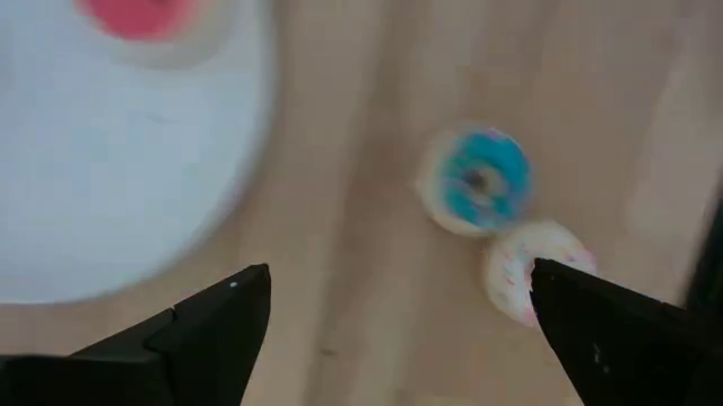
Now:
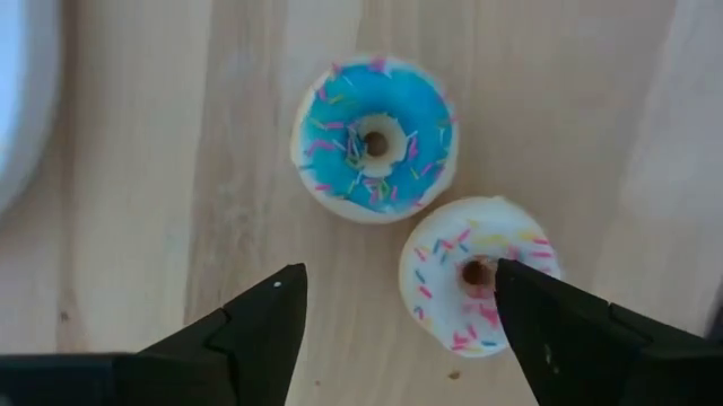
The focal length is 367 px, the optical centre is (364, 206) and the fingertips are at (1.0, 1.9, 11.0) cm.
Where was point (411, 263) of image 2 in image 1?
[500, 263]
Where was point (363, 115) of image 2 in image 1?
[476, 165]
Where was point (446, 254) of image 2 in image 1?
[524, 257]
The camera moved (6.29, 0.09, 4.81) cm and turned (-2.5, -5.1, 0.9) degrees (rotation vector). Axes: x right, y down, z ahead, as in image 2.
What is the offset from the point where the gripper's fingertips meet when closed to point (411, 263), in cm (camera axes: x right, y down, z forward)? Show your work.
Same point in image 1: (500, 263)
Lens distortion: small
With the camera's turn undone = (500, 263) rotated by (2.5, 5.1, -0.9) degrees = (538, 246)
Parallax in x = 538 − 411 = 127 px
Pixels from centre = 538 − 364 = 174 px
Depth = (focal length × move right − pixels from centre × move ahead) / parallax = (367 × 6.29 − 174 × 4.81) / 127 = (2308.43 − 836.94) / 127 = 1471.49 / 127 = 11.6 cm
Right of the camera = (x − centre x) × depth / focal length = (411 − 364) × 11.6 / 367 = 1.5 cm
Down from the camera = (y − centre y) × depth / focal length = (263 − 206) × 11.6 / 367 = 1.8 cm
Offset = (right, down, depth) − fingertips = (1.5, 1.8, 11.6) − (1.0, 1.9, 11.0) = (0.5, -0.1, 0.6) cm
Between the fingers? maybe
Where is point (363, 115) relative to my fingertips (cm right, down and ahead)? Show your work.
Same point in image 1: (476, 165)
Lens distortion: small
With the camera's turn undone = (476, 165) rotated by (2.5, 5.1, -0.9) degrees = (513, 145)
Parallax in x = 513 − 363 = 150 px
Pixels from centre = 513 − 364 = 149 px
Depth = (focal length × move right − pixels from centre × move ahead) / parallax = (367 × 6.29 − 149 × 4.81) / 150 = (2308.43 − 716.69) / 150 = 1591.74 / 150 = 10.6 cm
Right of the camera = (x − centre x) × depth / focal length = (363 − 364) × 10.6 / 367 = 0.0 cm
Down from the camera = (y − centre y) × depth / focal length = (115 − 206) × 10.6 / 367 = -2.6 cm
Offset = (right, down, depth) − fingertips = (0.0, -2.6, 10.6) − (1.0, 1.9, 11.0) = (-1.0, -4.5, -0.4) cm
Between the fingers? no
